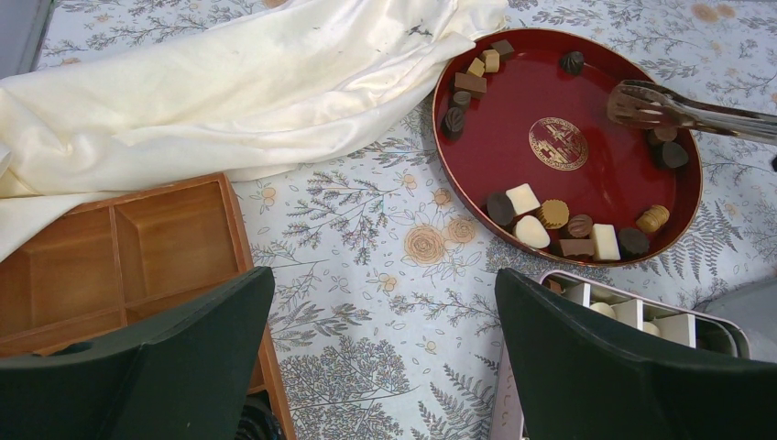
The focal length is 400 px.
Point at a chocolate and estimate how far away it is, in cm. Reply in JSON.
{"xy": [454, 115], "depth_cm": 41.7}
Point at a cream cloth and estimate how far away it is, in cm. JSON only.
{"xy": [268, 93], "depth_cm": 38.4}
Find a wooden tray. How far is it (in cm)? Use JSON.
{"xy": [144, 247], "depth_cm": 33.9}
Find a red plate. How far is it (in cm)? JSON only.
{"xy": [610, 183], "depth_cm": 42.7}
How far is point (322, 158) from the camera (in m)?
0.359
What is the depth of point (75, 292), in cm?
31.7
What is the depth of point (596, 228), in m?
0.383
